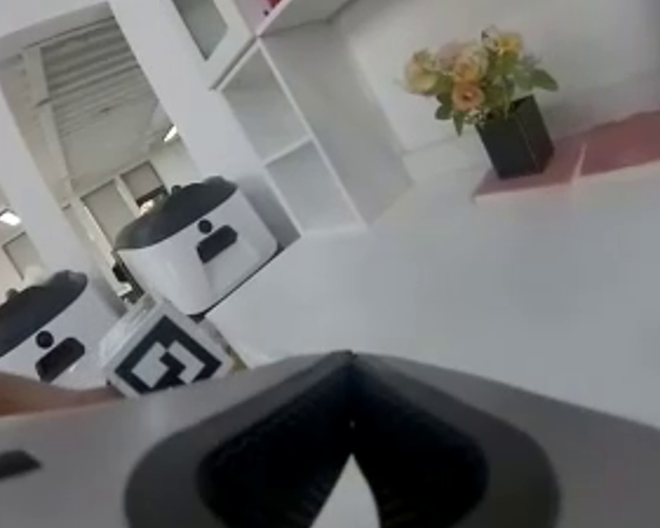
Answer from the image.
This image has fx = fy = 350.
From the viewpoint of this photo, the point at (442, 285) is 0.484 m away.
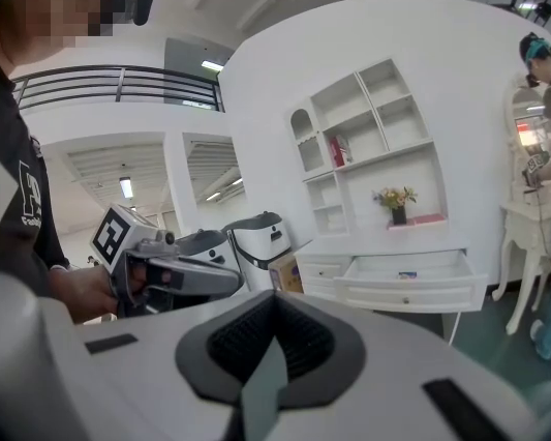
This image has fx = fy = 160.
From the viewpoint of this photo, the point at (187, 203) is 1.669 m away.
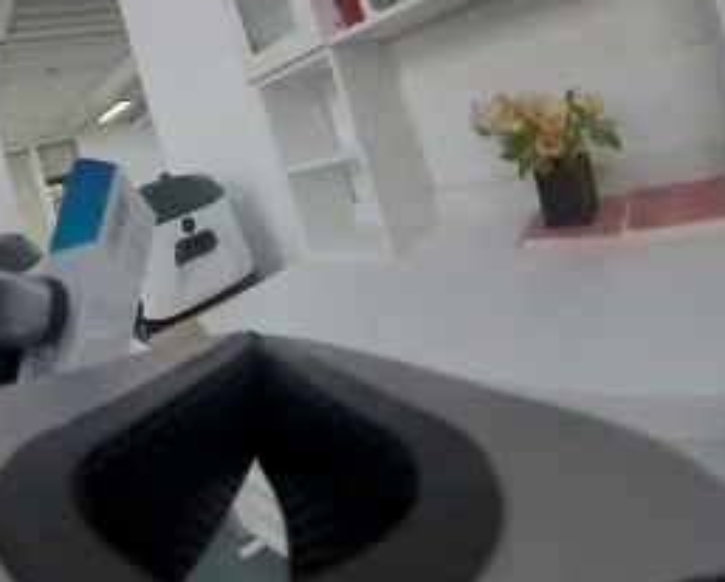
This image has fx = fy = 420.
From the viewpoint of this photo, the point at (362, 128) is 0.903 m away.
